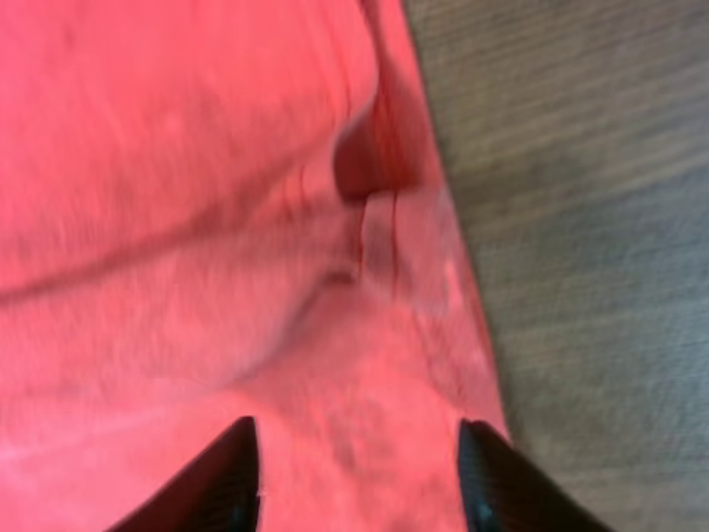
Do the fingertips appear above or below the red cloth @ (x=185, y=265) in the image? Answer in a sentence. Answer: In the image, the fingertips are below the red cloth @ (x=185, y=265).
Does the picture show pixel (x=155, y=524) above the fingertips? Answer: No.
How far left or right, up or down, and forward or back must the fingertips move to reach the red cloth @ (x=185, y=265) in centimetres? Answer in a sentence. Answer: The arm brings its fingertips to the red cloth by translating the gripper 5.5 centimeters to the left, 1.2 centimeters up and 5.7 centimeters forward.
